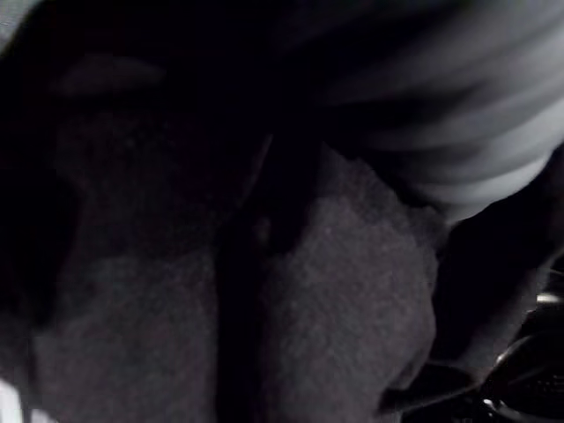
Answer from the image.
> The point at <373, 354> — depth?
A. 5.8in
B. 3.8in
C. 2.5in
C. 2.5in
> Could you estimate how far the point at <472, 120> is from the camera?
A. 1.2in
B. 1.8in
B. 1.8in
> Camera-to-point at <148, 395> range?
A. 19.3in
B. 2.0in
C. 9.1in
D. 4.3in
B. 2.0in
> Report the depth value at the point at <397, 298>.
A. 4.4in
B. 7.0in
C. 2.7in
C. 2.7in
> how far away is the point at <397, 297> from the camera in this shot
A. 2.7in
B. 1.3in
A. 2.7in
